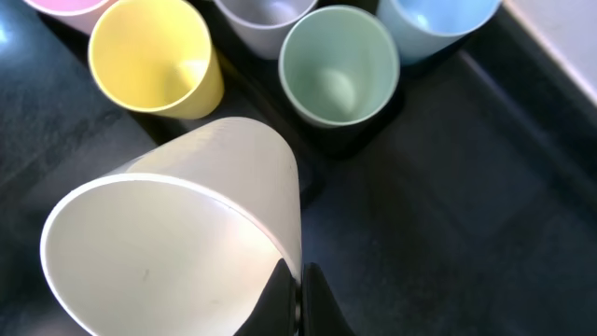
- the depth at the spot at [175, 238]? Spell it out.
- Five inches
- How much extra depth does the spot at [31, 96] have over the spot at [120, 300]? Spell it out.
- Seven inches
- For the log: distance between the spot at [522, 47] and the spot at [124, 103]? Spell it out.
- Thirteen inches
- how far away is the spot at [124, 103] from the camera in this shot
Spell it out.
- Seven inches
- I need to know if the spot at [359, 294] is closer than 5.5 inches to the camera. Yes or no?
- No
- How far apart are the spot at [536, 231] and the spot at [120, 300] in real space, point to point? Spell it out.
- Fourteen inches
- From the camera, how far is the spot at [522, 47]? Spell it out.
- Eleven inches
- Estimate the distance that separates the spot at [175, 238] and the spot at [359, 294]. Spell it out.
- Eight inches
